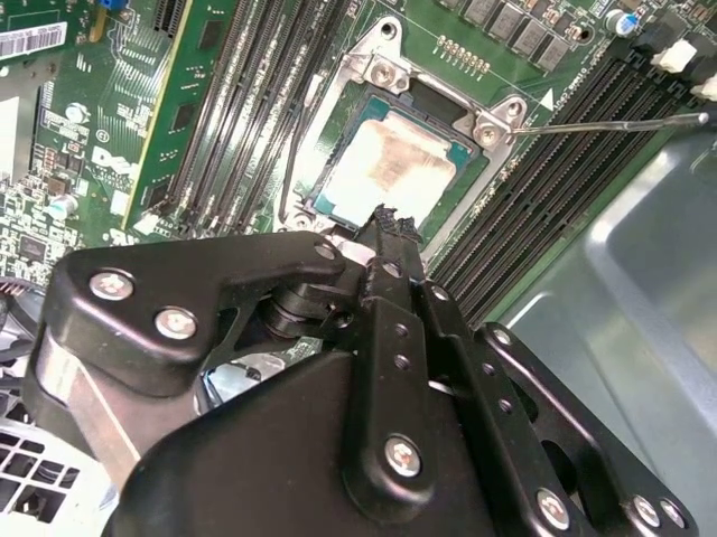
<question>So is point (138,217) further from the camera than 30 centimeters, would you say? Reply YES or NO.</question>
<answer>NO.</answer>
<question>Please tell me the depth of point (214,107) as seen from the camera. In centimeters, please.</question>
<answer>Somewhere near 16.8 centimeters.</answer>
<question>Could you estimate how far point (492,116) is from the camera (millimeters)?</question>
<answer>167 millimeters, roughly.</answer>
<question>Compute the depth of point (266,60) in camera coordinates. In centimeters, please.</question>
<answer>15.9 centimeters.</answer>
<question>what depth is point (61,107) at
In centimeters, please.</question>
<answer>Roughly 17.2 centimeters.</answer>
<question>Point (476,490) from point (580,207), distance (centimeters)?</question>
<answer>Estimated: 15.4 centimeters.</answer>
